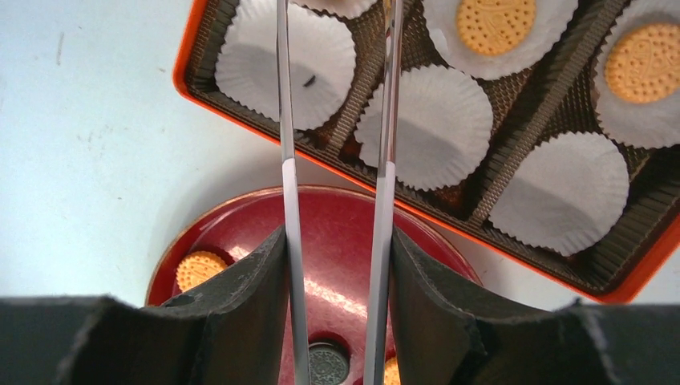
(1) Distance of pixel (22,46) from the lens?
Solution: Depth: 27.1 cm.
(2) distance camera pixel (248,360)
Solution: 7.2 cm or so.
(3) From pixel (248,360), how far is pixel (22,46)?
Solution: Around 34.1 cm, point to point.
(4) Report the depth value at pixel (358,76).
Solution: Pixel (358,76) sits about 23.5 cm away.
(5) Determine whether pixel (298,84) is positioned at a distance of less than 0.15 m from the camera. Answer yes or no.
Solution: no
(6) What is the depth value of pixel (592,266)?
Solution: Pixel (592,266) sits about 24.3 cm away.
